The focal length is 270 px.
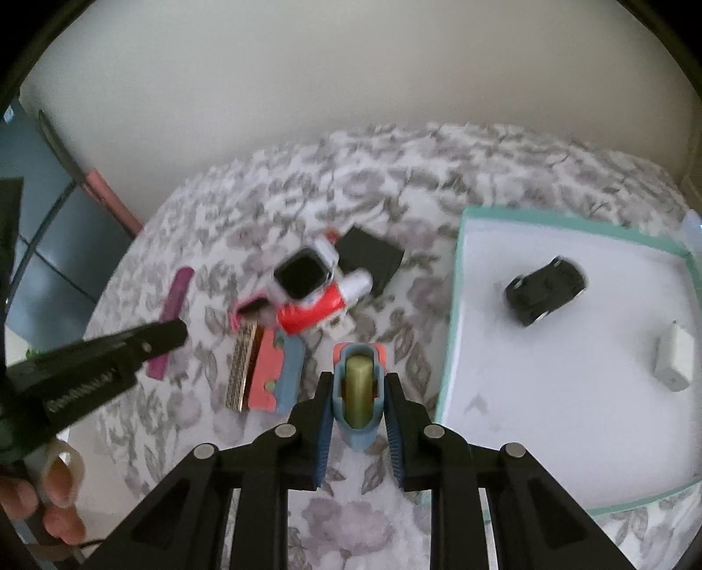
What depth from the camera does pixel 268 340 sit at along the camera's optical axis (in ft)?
0.719

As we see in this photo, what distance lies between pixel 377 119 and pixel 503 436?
20.72 inches

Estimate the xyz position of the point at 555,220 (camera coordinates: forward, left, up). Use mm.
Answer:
(181, -176, 78)

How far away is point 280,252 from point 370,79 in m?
0.368

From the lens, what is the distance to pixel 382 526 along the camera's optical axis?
5.42 inches

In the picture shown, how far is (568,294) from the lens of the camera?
14.9 cm

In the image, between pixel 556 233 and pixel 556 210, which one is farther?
pixel 556 210

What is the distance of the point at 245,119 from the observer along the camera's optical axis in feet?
1.595

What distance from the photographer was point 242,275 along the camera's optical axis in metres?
0.303

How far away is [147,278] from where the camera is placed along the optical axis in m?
0.412

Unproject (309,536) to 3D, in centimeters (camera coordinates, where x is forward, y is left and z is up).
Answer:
(14.4, 3.4, -16.8)

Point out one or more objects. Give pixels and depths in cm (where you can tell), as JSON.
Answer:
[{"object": "black toy car", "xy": [546, 285], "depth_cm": 15.7}, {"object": "black square block", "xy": [372, 257], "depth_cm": 21.3}, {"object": "small white block", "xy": [674, 362]}, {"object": "glittery strip", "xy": [240, 373], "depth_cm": 21.0}]

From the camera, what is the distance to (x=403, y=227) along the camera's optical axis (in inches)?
10.24

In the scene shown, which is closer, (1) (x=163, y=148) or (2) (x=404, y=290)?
(2) (x=404, y=290)

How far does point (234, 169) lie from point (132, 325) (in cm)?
40.4

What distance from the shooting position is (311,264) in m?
0.184

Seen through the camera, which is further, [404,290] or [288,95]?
[288,95]

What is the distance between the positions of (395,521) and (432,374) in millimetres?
109
